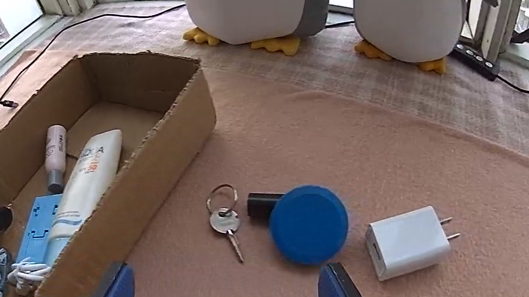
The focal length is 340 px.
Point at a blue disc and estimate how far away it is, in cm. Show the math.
Position in the image: (307, 225)
Edge pixels: (274, 244), (345, 206)
Apparent span = √((345 - 274)² + (244 - 206)²) = 81 px
Physical span ≈ 4.9 cm
Depth = focal length · physical span / apparent span = 340 · 4.9 / 81 = 20.6 cm
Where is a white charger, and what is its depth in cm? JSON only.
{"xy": [408, 243], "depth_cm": 17.9}
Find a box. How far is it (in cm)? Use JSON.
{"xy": [168, 149], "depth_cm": 23.2}
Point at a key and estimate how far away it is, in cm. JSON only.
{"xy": [224, 222], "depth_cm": 23.5}
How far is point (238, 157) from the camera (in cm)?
27.3
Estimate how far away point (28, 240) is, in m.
0.245
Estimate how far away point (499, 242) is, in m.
0.182
